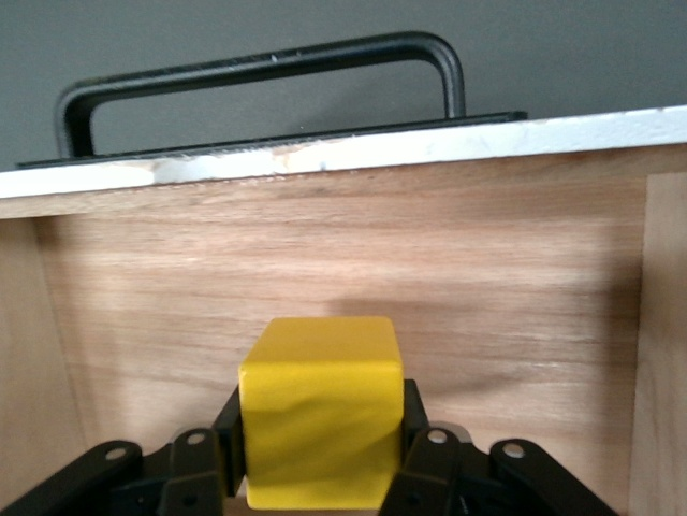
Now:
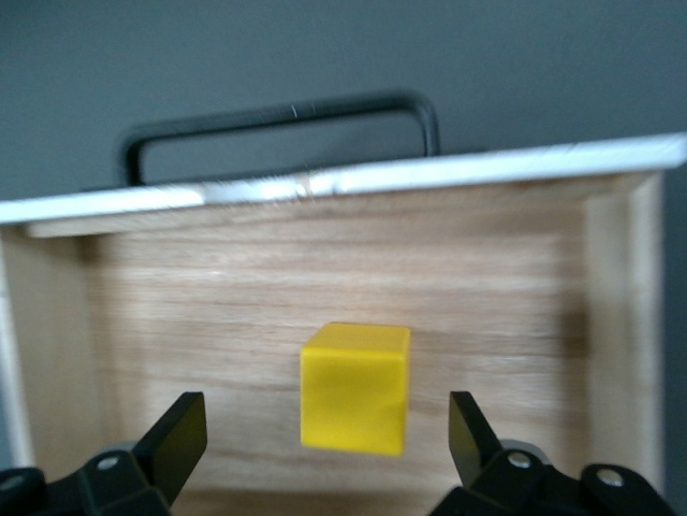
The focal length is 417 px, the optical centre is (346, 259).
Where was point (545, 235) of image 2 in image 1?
[593, 219]
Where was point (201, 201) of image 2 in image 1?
[156, 180]
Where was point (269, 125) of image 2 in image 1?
[244, 78]
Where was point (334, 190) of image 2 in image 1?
[323, 166]
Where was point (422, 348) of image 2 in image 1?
[435, 351]
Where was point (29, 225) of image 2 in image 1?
out of view
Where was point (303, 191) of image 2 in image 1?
[283, 169]
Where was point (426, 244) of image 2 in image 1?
[443, 228]
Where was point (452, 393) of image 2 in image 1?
on the gripper
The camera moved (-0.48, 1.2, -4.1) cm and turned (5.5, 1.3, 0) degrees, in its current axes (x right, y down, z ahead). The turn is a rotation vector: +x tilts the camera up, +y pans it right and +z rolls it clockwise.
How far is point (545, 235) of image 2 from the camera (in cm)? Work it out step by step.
Match in image 1: (593, 219)
Lens distortion: small
Without the rotation = (593, 219) rotated by (-5.5, -1.3, 0) degrees = (579, 259)
Disparity in x = 579 - 545 = 34 px
Pixels from centre = 579 - 346 = 233 px
Depth = (focal length · move right - pixels from centre · move ahead) / disparity = (417 · (-0.48) - 233 · (-4.1)) / 34 = (-200.16 - (-955.3)) / 34 = 755.14 / 34 = 22.2 cm
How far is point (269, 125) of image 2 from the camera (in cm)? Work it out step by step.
Match in image 1: (244, 78)
Lens distortion: small
Without the rotation = (244, 78) rotated by (-5.5, -1.3, 0) degrees = (238, 123)
Disparity in x = 238 - 269 = -31 px
Pixels from centre = 238 - 346 = -108 px
Depth = (focal length · move right - pixels from centre · move ahead) / disparity = (417 · (-0.48) - (-108) · (-4.1)) / (-31) = (-200.16 - 442.8) / (-31) = -642.96 / (-31) = 20.7 cm
